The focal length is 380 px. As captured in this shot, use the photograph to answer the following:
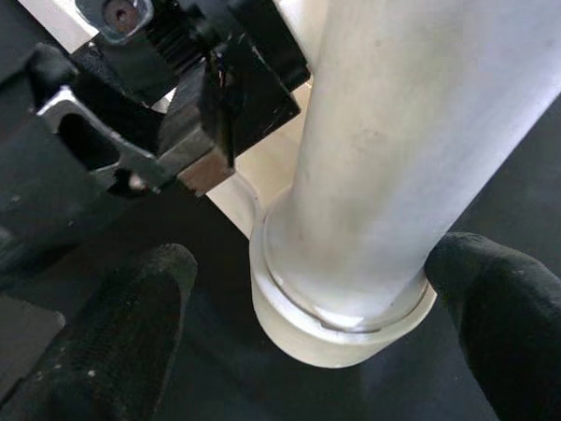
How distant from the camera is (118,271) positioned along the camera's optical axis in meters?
0.08

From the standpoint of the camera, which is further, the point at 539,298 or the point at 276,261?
the point at 276,261

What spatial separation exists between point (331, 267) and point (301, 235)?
10 mm

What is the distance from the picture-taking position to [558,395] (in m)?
0.06

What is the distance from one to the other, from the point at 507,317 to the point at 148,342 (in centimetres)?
6.5

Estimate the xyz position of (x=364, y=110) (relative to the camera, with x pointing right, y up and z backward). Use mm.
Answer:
(14, 17, -64)

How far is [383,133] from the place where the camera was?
0.07 m

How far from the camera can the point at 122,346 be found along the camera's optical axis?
2.52 inches

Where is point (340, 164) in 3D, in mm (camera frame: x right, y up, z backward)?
(11, 9, -72)

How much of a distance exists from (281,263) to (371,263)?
24mm

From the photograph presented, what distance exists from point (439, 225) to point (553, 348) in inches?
1.19

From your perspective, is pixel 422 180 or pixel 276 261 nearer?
pixel 422 180

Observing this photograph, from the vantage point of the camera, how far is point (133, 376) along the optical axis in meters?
0.06

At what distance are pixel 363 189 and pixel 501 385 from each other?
43mm

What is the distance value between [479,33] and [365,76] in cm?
1.7

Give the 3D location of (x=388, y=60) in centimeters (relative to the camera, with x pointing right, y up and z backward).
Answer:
(1.7, 2.3, -5.9)

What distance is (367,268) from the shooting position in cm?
8.8

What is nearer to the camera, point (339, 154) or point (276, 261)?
point (339, 154)

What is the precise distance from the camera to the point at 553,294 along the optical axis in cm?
6.6

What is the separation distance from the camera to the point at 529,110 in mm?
62

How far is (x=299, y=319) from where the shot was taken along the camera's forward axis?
3.86 inches
